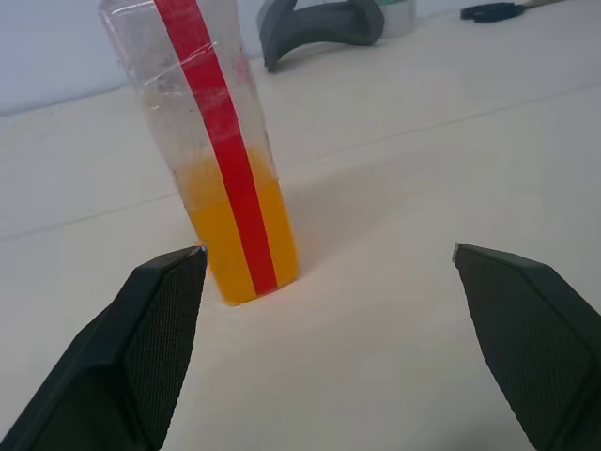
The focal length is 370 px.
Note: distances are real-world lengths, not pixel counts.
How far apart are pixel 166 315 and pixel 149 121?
0.089 m

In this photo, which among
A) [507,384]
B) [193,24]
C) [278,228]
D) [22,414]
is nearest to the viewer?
[22,414]

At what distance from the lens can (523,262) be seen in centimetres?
7.9

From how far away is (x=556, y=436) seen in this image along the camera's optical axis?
64 mm

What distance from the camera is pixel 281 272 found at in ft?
0.614

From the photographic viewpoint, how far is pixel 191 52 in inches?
4.92

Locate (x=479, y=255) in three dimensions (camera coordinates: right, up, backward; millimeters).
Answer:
(43, -6, -91)

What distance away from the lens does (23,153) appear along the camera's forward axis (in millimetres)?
433

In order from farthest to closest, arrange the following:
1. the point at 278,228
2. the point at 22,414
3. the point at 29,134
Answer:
the point at 29,134, the point at 278,228, the point at 22,414

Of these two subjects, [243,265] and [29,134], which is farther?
[29,134]

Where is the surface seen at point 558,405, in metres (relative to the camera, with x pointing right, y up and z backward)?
(0.044, -0.031, -0.064)

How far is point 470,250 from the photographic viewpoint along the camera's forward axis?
0.312 ft

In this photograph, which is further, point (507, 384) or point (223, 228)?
point (223, 228)

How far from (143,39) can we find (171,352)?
10.2cm

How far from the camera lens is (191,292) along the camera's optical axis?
90 millimetres

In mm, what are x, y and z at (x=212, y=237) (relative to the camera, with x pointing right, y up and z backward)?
(-40, -3, -165)

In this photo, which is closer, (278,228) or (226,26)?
(226,26)

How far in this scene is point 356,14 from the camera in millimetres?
518

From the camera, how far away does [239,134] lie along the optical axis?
145 mm

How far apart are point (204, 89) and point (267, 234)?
0.226 feet

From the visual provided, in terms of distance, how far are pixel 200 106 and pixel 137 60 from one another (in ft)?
0.081

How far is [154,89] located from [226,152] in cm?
3.4
